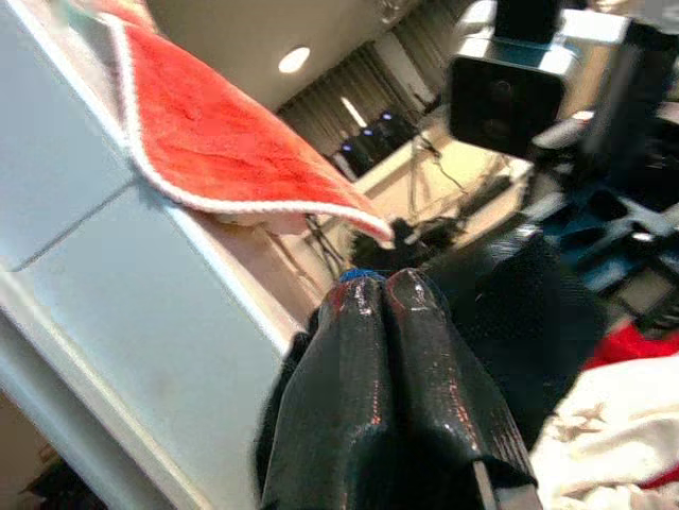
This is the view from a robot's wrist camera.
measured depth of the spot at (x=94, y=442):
32.1cm
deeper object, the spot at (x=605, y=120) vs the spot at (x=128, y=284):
the spot at (x=128, y=284)
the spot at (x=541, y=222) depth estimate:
11.6cm
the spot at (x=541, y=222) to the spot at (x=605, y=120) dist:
3.2cm
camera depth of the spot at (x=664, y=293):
10.9cm
